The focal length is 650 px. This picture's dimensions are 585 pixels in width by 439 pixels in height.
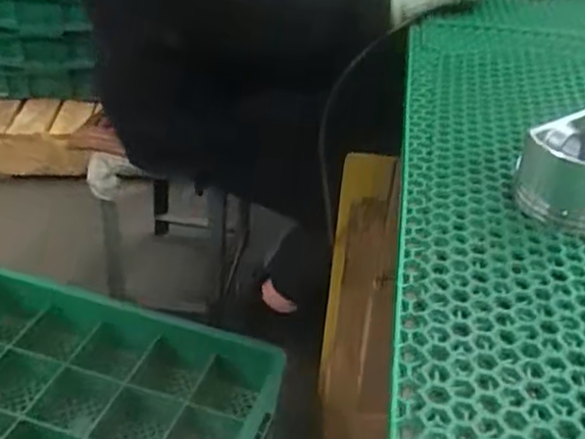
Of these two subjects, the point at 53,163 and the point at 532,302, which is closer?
the point at 532,302

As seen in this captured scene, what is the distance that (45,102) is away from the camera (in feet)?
5.08

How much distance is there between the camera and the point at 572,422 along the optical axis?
0.26 meters

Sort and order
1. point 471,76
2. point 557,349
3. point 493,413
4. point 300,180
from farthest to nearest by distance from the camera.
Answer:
point 300,180, point 471,76, point 557,349, point 493,413

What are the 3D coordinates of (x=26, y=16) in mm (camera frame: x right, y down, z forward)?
(-582, -444, 1455)

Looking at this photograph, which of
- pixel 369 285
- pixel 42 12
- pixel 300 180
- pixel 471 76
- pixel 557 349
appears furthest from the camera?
pixel 42 12

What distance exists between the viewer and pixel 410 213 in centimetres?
37.8

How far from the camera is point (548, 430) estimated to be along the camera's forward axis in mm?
257

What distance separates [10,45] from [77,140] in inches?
25.79

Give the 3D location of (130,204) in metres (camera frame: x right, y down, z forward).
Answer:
(-0.345, -0.032, 1.405)

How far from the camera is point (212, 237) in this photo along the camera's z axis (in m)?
1.43

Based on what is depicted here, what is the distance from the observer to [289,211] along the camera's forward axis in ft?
3.48

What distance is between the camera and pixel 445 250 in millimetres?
345

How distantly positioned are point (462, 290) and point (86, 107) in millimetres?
1363

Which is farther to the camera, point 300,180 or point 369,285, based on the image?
point 300,180

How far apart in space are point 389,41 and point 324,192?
1.256ft

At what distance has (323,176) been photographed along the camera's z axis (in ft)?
3.18

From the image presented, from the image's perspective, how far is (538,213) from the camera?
1.222ft

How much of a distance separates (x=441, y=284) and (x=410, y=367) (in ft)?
0.18

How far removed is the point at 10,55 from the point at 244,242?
2.236 feet

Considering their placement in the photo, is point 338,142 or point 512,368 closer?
point 512,368

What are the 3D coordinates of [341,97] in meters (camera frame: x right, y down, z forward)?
(0.059, -0.147, 0.783)

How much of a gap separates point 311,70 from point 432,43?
20.0 cm
